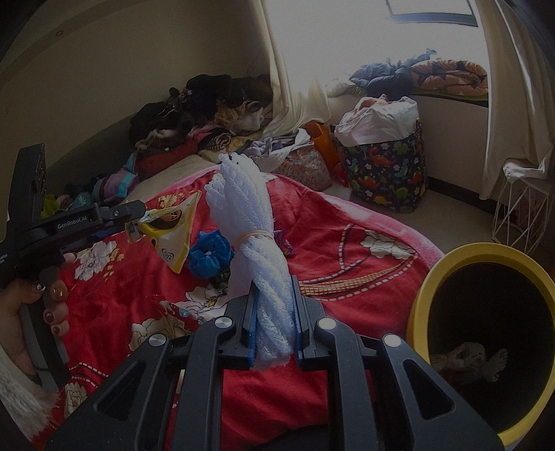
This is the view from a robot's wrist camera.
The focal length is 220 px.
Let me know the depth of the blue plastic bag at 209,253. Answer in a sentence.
The camera is 28.8cm from the blue plastic bag at 209,253.

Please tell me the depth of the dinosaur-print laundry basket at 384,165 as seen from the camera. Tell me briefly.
97.9cm or so.

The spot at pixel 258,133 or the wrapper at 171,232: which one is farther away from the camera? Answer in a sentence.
That would be the spot at pixel 258,133.

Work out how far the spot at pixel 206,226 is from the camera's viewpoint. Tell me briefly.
Depth: 40.1cm.

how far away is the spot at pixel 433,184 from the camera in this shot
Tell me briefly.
Roughly 114.0cm.

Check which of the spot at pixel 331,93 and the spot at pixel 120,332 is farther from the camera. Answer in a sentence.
The spot at pixel 331,93 is farther.

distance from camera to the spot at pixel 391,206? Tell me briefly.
Maybe 110.9cm.

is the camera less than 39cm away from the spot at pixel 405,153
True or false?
False

